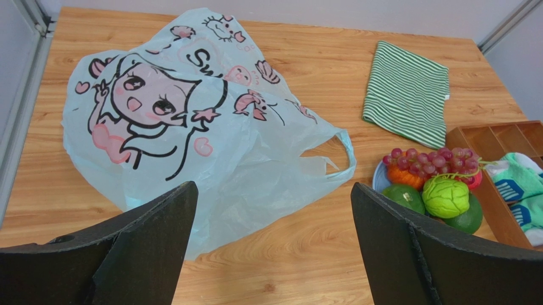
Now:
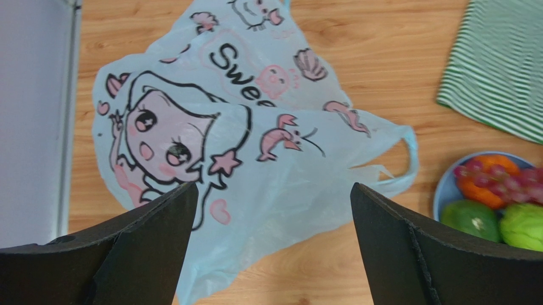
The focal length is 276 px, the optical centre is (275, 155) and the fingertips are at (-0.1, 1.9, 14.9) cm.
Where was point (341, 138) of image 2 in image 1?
[296, 117]
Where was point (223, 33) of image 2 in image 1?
[199, 40]
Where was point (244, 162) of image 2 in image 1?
[223, 114]
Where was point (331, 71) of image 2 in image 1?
[283, 79]
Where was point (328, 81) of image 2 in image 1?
[282, 85]
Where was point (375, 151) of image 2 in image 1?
[322, 134]
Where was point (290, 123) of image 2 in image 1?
[258, 95]
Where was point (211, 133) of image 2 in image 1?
[194, 93]
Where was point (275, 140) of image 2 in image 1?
[247, 104]
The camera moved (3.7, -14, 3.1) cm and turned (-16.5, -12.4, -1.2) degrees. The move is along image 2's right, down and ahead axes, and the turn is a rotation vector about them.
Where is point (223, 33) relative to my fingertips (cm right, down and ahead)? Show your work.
In image 1: (199, 40)
Lens distortion: small
Without the rotation = (199, 40) rotated by (16.5, 12.4, 1.2) degrees = (257, -64)
Disparity in y = -64 - 33 = -97 px
Pixels from centre = -64 - 155 = -219 px
Depth = (focal length × move down - pixels from centre × move ahead) / disparity = (276 × (-14) - (-219) × 3.1) / (-97) = (-3864 - (-678.9)) / (-97) = -3185.1 / (-97) = 32.8 cm
Right of the camera = (x - centre x) × depth / focal length = (223 - 275) × 32.8 / 276 = -6.2 cm
Down from the camera = (y - centre y) × depth / focal length = (33 - 155) × 32.8 / 276 = -14.5 cm
Offset = (right, down, depth) - fingertips = (-6.2, -14.5, 32.8) - (-0.1, 1.9, 14.9) = (-6.1, -16.4, 17.9) cm
Between the fingers? no
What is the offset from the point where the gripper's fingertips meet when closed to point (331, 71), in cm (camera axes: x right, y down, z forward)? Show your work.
In image 1: (283, 79)
Lens distortion: small
Without the rotation = (283, 79) rotated by (16.5, 12.4, 1.2) degrees = (353, -21)
Disparity in y = -21 - 71 = -92 px
Pixels from centre = -21 - 155 = -176 px
Depth = (focal length × move down - pixels from centre × move ahead) / disparity = (276 × (-14) - (-176) × 3.1) / (-92) = (-3864 - (-545.6)) / (-92) = -3318.4 / (-92) = 36.1 cm
Right of the camera = (x - centre x) × depth / focal length = (331 - 275) × 36.1 / 276 = 7.3 cm
Down from the camera = (y - centre y) × depth / focal length = (71 - 155) × 36.1 / 276 = -11.0 cm
Offset = (right, down, depth) - fingertips = (7.3, -11.0, 36.1) - (-0.1, 1.9, 14.9) = (7.4, -12.9, 21.2) cm
Between the fingers? no
